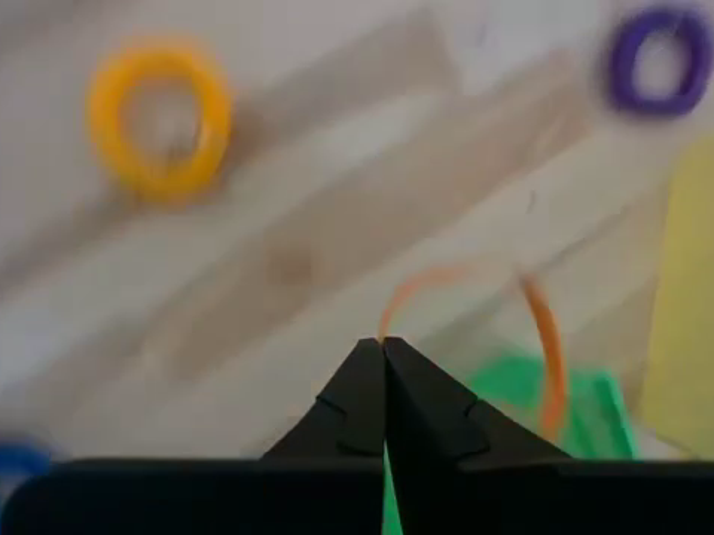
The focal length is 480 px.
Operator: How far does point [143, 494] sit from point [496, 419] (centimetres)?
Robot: about 5.0 centimetres
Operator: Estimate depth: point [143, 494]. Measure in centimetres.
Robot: about 3.4 centimetres
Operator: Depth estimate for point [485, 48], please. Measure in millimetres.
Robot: about 201 millimetres
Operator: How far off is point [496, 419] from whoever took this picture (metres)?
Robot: about 0.069 metres
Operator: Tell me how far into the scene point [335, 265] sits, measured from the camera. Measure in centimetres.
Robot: about 21.1 centimetres
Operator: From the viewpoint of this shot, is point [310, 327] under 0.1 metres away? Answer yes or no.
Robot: no
